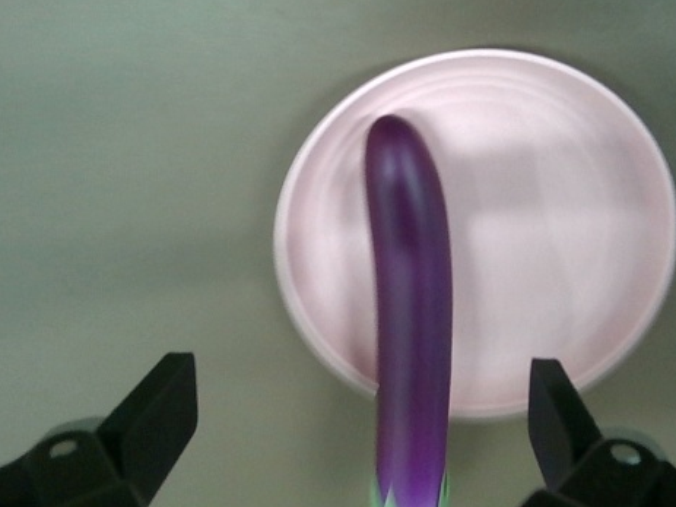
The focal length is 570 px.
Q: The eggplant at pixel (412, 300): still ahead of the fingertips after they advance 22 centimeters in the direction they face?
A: no
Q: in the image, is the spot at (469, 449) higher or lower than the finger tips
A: In the image, the spot at (469, 449) appears lower than the finger tips.
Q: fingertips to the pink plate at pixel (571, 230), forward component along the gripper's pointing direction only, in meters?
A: Still 0.136 meters.
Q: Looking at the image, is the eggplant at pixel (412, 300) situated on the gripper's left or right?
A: From what I can see, right.
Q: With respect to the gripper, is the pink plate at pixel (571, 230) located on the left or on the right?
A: Hmm, right.
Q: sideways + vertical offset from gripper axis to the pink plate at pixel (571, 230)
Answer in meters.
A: Move 0.101 meters to the right and 0.022 meters up.
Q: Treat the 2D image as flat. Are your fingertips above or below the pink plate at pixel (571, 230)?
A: The fingertips appear below the pink plate at pixel (571, 230) in the 2D image.
